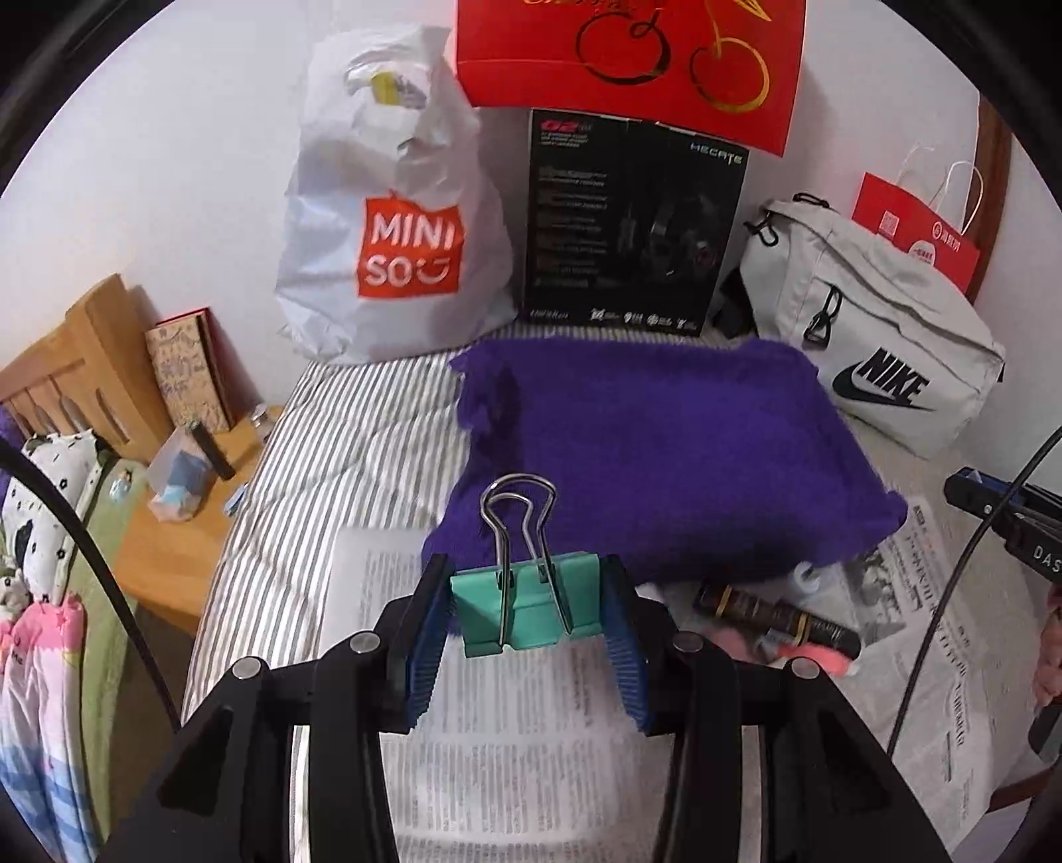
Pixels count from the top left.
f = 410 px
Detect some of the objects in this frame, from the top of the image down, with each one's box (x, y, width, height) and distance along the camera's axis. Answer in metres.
white Nike bag: [275, 25, 240, 339], 0.275 m
black headphone box: [521, 110, 228, 225], 0.333 m
brown book: [145, 309, 89, 124], 0.468 m
purple cloth: [423, 338, 484, 246], 0.299 m
black tube: [187, 420, 49, 61], 0.430 m
newspaper sheet: [320, 530, 352, 333], 0.170 m
black tube: [694, 582, 168, 79], 0.212 m

